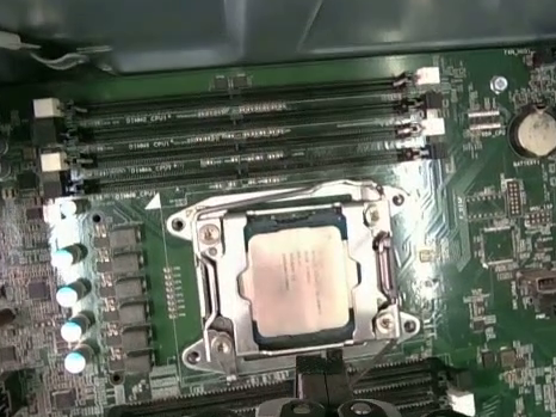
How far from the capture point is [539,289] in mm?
200

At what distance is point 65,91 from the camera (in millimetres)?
189

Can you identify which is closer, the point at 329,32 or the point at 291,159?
the point at 329,32

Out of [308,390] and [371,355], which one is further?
[371,355]

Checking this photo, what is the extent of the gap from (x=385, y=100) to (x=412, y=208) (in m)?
0.048

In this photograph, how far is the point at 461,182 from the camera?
0.681 ft

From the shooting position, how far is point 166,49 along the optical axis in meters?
0.178

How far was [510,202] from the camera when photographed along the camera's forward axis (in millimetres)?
210

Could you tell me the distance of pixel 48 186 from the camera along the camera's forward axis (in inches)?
6.92

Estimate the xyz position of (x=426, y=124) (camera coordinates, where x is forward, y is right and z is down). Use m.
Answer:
(0.188, 0.060, -0.034)

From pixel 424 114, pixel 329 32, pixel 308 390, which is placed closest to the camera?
pixel 308 390

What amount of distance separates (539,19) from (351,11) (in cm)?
8.4

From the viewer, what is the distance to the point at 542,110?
20.1cm

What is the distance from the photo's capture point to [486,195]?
209mm

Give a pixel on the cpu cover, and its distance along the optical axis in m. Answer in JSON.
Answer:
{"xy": [222, 282], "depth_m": 0.195}

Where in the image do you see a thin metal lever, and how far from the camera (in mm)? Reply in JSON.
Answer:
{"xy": [381, 262], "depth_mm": 200}

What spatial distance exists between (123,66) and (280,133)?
6.9 cm

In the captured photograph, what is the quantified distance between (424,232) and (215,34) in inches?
4.73

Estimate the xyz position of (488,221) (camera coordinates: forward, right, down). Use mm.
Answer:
(210, 95, 6)
